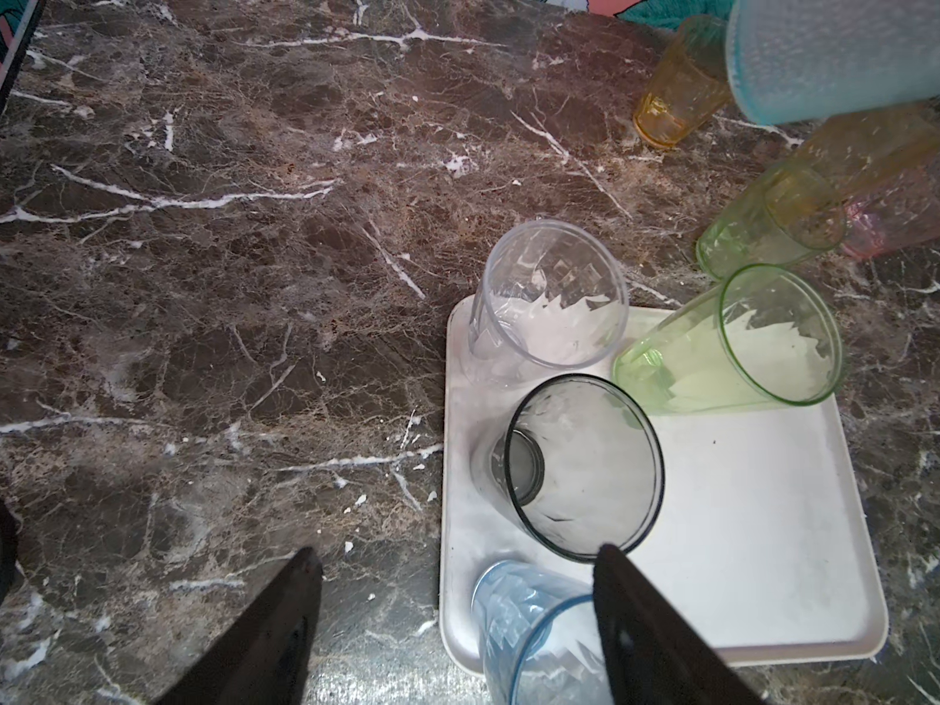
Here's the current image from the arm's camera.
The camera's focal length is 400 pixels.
| fingertips to the tray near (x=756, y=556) along approach axis | 0.163 m |
| the tray lateral position vs fingertips | Right by 0.260 m |
